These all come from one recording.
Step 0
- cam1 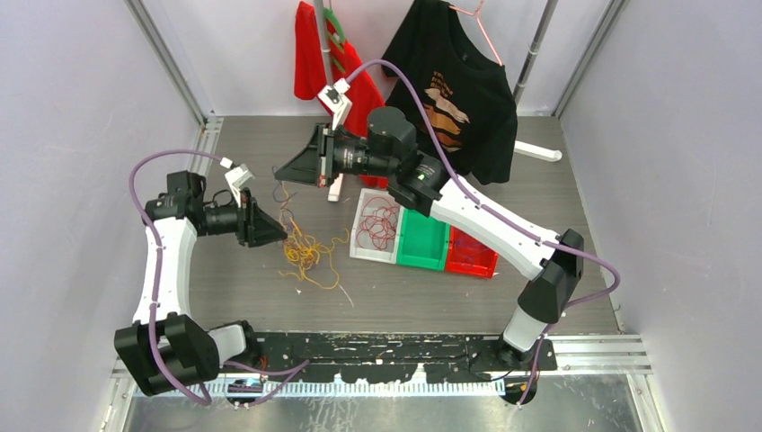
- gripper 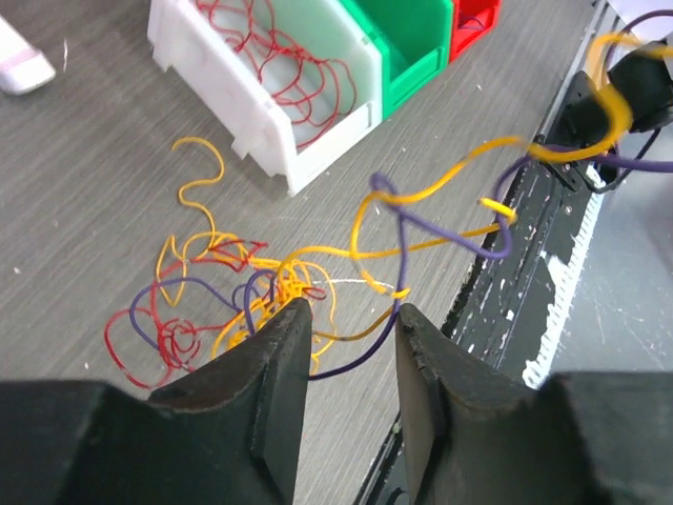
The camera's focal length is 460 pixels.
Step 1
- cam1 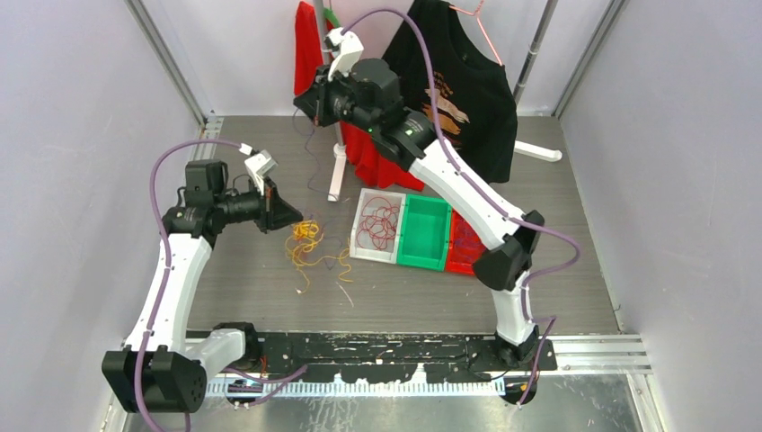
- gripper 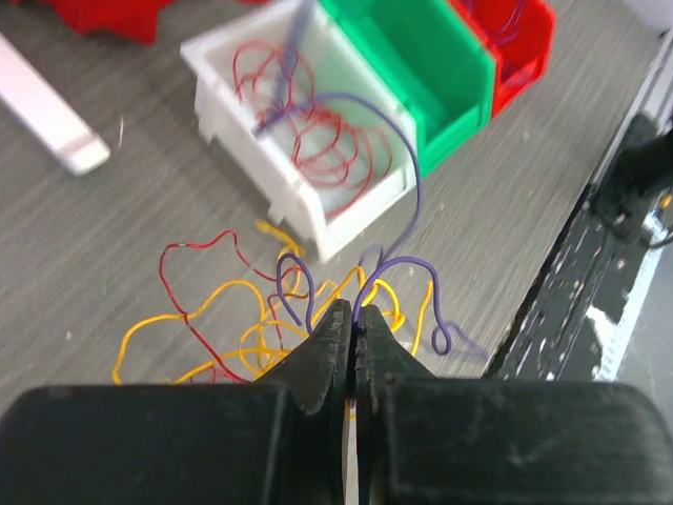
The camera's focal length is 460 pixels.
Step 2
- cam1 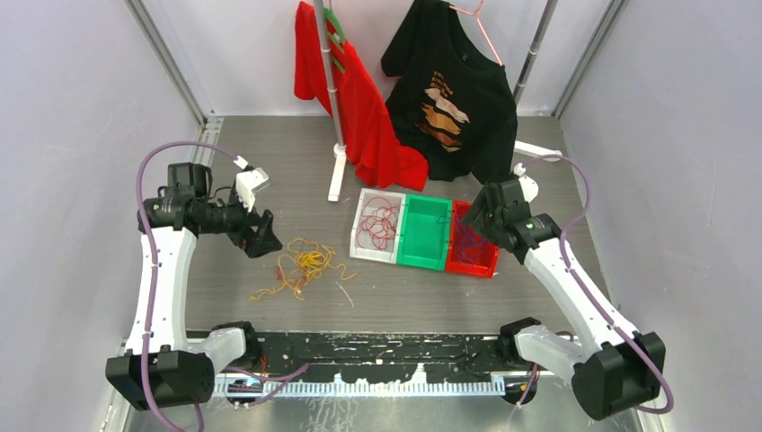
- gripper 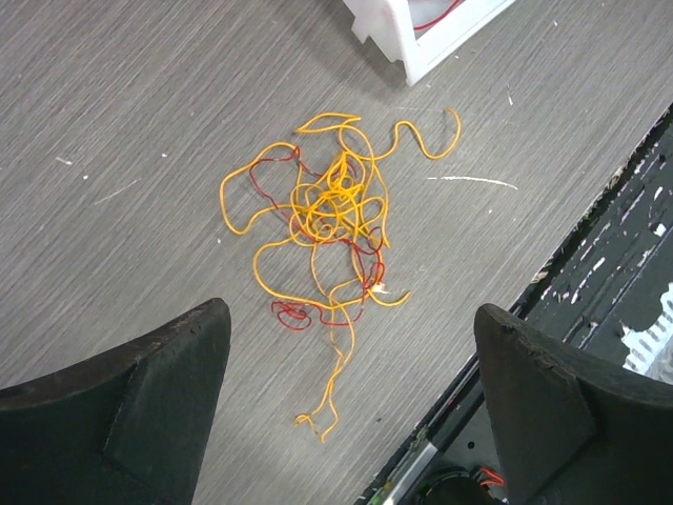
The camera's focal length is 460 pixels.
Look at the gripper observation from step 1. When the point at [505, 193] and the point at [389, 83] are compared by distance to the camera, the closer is the point at [389, 83].
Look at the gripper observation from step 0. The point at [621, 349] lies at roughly 533 millimeters from the camera.
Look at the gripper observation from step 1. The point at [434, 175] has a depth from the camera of 460 millimeters.
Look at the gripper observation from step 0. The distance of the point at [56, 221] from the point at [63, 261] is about 27 millimeters.
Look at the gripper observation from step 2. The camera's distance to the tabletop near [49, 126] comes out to 326 millimeters.
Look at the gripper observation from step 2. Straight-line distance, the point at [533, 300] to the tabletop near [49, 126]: 396 millimeters.
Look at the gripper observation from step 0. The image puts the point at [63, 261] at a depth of 304 millimeters.
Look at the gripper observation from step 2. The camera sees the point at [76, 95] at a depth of 327 millimeters.
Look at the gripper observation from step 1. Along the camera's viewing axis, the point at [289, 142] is 410 millimeters out.
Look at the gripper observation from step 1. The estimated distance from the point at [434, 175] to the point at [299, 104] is 152 millimeters.
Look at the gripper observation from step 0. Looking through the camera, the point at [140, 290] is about 320 millimeters away.
